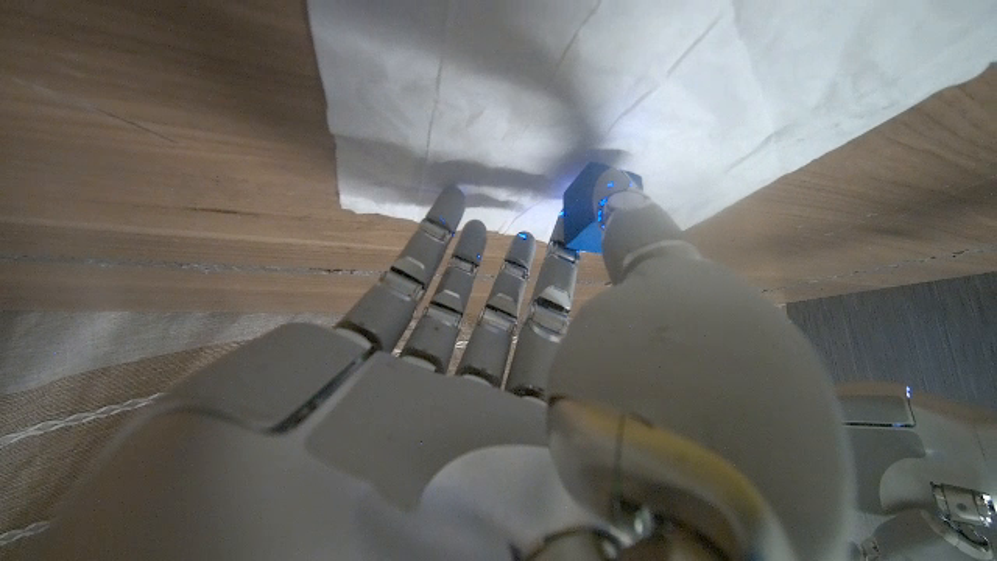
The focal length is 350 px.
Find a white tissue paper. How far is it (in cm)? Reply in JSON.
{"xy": [701, 92], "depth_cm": 12.3}
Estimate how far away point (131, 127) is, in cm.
12.4
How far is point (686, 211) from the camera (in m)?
0.222
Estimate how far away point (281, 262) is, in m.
0.283
